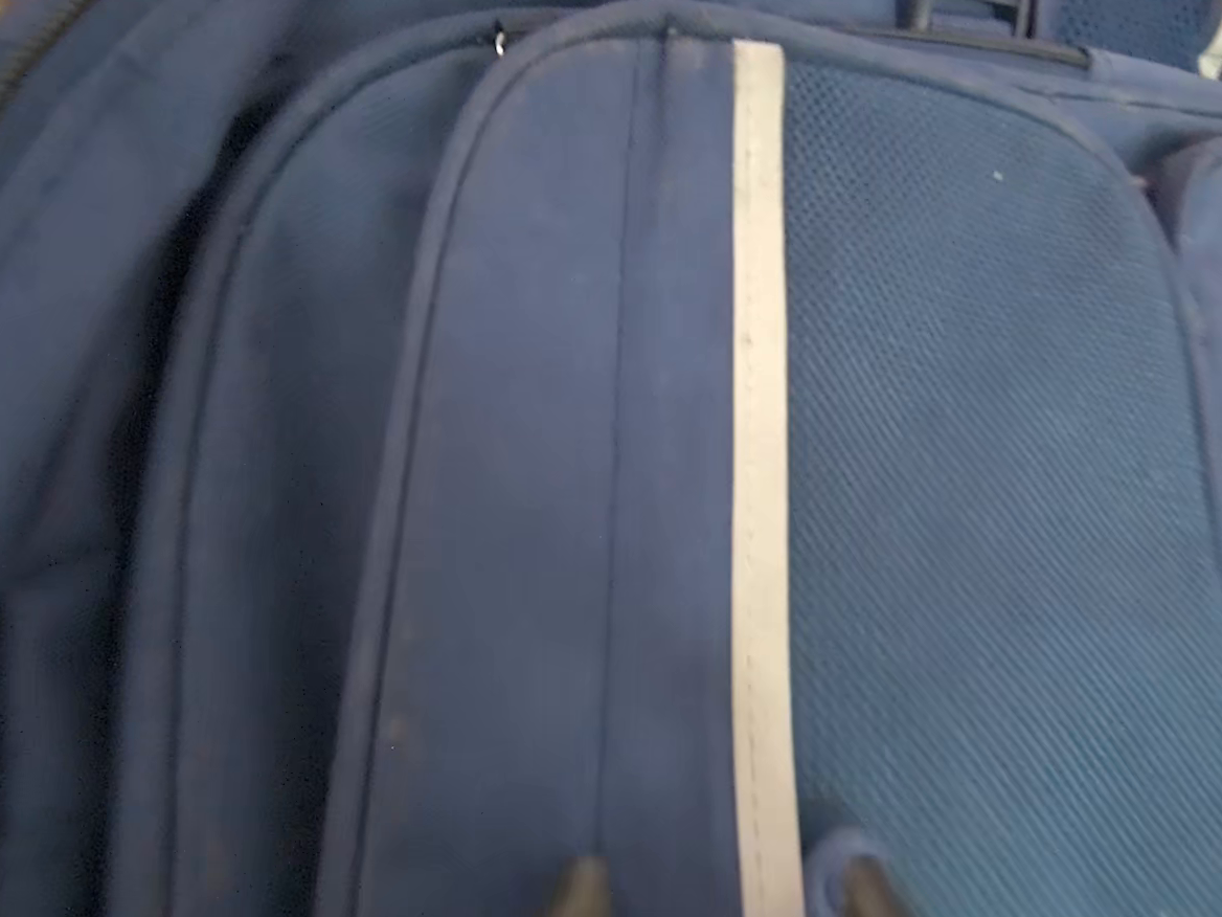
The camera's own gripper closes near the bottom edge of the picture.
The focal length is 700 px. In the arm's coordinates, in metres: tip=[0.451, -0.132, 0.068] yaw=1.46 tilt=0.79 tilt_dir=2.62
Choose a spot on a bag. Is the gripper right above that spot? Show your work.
Bag: at (558, 367)
Going straight down, the gripper lands at: (710, 901)
Offset right in the picture: about -0.024 m
Offset up in the picture: about 0.068 m
Picture right, in the arm's axes = (cos(yaw), sin(yaw)) = (cos(1.46), sin(1.46)) = (0.111, 0.994)
Picture up, in the arm's axes = (-sin(yaw), cos(yaw)) = (-0.994, 0.111)
Move = offset right * picture right + offset up * picture up = -0.024 * (0.111, 0.994) + 0.068 * (-0.994, 0.111) = (-0.070, -0.016) m
Target = tip + move = (0.451, -0.132) + (-0.070, -0.016) = (0.381, -0.148) m
Distance to move = sqrt((-0.070)^2 + (-0.016)^2) = 0.072 m
Lined up (within 0.02 m)? 0.072 >= 0.02, so no
